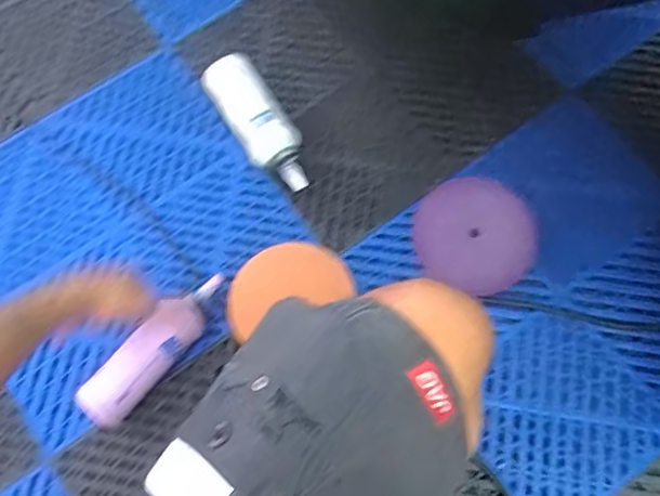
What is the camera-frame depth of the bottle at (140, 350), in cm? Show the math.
Edges: (222, 273), (88, 417)
Physical size parallel to the image plane ≈ 23.3 cm
Apparent size = √((222 − 88)² + (417 − 273)²) = 197 px
Focal length ≈ 600 px
Depth = focal length × physical size / apparent size = 600 × 23.3 / 197 = 71.0 cm
